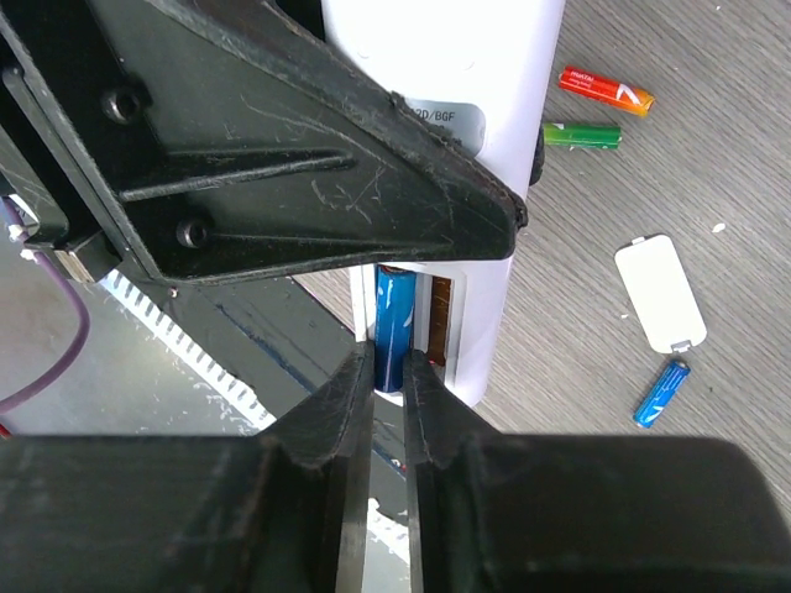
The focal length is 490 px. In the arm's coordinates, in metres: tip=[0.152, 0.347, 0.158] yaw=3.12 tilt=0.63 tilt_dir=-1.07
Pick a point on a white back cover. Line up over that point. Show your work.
White back cover: at (661, 293)
Where the gripper would land: (388, 354)
Offset right in the image ≈ 0.096 m
Offset up in the image ≈ -0.013 m (as if seen from straight overhead; perspective puts the point's pixel above the landing spot)
Image right, in the arm's axes = (cos(yaw), sin(yaw)) = (cos(3.12), sin(3.12)) = (-1.000, 0.022)
Image up, in the arm's axes = (-sin(yaw), cos(yaw)) = (-0.022, -1.000)
Move = offset right × image right + offset up × image up = 0.096 × (-1.000, 0.022) + (-0.013) × (-0.022, -1.000) = (-0.096, 0.015) m
Target = tip + move = (0.152, 0.347) + (-0.096, 0.015) = (0.056, 0.362) m
Distance to move = √((-0.096)² + 0.015²) = 0.097 m
Already lined up (within 0.02 m)? 0.097 ≥ 0.02, so no
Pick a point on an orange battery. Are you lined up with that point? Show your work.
Orange battery: at (603, 89)
Where the gripper would land: (388, 354)
Offset right in the image ≈ 0.056 m
Offset up in the image ≈ 0.083 m
Image right, in the arm's axes = (cos(yaw), sin(yaw)) = (cos(3.12), sin(3.12)) = (-1.000, 0.022)
Image up, in the arm's axes = (-sin(yaw), cos(yaw)) = (-0.022, -1.000)
Move = offset right × image right + offset up × image up = 0.056 × (-1.000, 0.022) + 0.083 × (-0.022, -1.000) = (-0.058, -0.082) m
Target = tip + move = (0.152, 0.347) + (-0.058, -0.082) = (0.094, 0.265) m
Distance to move = √((-0.058)² + (-0.082)²) = 0.100 m
Lined up (within 0.02 m)? 0.100 ≥ 0.02, so no
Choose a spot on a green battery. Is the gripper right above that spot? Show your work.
Green battery: at (581, 135)
Where the gripper would land: (388, 354)
Offset right in the image ≈ 0.049 m
Offset up in the image ≈ 0.063 m
Image right, in the arm's axes = (cos(yaw), sin(yaw)) = (cos(3.12), sin(3.12)) = (-1.000, 0.022)
Image up, in the arm's axes = (-sin(yaw), cos(yaw)) = (-0.022, -1.000)
Move = offset right × image right + offset up × image up = 0.049 × (-1.000, 0.022) + 0.063 × (-0.022, -1.000) = (-0.050, -0.062) m
Target = tip + move = (0.152, 0.347) + (-0.050, -0.062) = (0.102, 0.285) m
Distance to move = √((-0.050)² + (-0.062)²) = 0.080 m
Lined up (within 0.02 m)? 0.080 ≥ 0.02, so no
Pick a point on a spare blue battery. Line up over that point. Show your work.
Spare blue battery: at (660, 392)
Where the gripper would land: (388, 354)
Offset right in the image ≈ 0.105 m
Offset up in the image ≈ -0.068 m
Image right, in the arm's axes = (cos(yaw), sin(yaw)) = (cos(3.12), sin(3.12)) = (-1.000, 0.022)
Image up, in the arm's axes = (-sin(yaw), cos(yaw)) = (-0.022, -1.000)
Move = offset right × image right + offset up × image up = 0.105 × (-1.000, 0.022) + (-0.068) × (-0.022, -1.000) = (-0.104, 0.070) m
Target = tip + move = (0.152, 0.347) + (-0.104, 0.070) = (0.048, 0.417) m
Distance to move = √((-0.104)² + 0.070²) = 0.125 m
Already lined up (within 0.02 m)? 0.125 ≥ 0.02, so no
